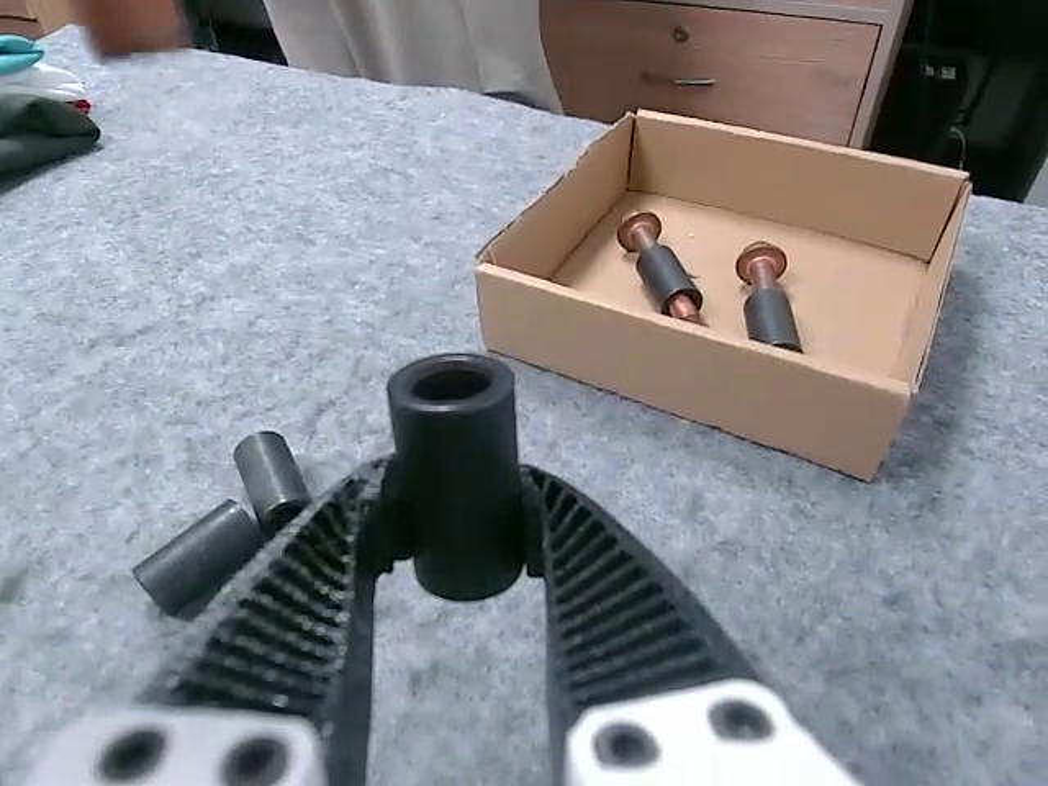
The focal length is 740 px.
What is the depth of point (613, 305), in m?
0.252
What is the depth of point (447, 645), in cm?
20.9
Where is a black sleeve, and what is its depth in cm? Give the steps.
Location: (454, 477)
Edges: (445, 354), (463, 602)
Apparent span = sqrt((463 - 445)**2 + (602 - 354)**2) = 249 px
Physical span ~ 4.2 cm
Depth = focal length * physical span / apparent span = 740 * 4.2 / 249 = 12.5 cm
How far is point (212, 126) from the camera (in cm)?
46.8
